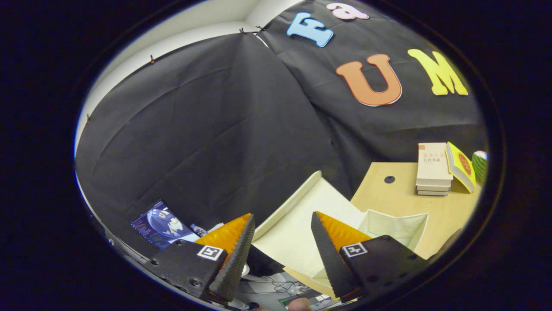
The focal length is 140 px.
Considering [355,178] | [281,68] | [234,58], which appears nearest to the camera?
[234,58]

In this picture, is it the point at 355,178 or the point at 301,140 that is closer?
the point at 301,140

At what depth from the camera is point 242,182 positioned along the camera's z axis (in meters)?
0.71

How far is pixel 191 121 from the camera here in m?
0.56

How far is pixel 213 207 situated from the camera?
2.213 ft

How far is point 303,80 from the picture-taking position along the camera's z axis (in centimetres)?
69.5

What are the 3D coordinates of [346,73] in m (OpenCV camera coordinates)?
(0.337, -0.491, 0.519)

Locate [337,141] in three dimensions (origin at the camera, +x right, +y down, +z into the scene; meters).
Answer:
(0.363, -0.120, 0.830)

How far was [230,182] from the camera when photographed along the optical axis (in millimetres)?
693

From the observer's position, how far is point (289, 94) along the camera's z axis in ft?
2.33

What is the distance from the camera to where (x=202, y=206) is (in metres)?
0.65

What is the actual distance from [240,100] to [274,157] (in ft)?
1.26

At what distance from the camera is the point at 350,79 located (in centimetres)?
52.6

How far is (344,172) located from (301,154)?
35.8 centimetres

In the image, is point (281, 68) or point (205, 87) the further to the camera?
point (281, 68)

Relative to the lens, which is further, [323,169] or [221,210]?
[323,169]

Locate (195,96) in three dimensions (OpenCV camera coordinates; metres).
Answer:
(-0.429, -0.350, 0.538)

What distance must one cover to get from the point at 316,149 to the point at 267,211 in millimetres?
506

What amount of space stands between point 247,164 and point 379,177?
27.32 inches

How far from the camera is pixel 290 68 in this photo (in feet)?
2.29

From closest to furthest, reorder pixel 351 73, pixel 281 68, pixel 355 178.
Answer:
pixel 351 73
pixel 281 68
pixel 355 178

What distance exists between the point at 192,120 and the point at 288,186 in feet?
2.17

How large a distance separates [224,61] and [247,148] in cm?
60.6
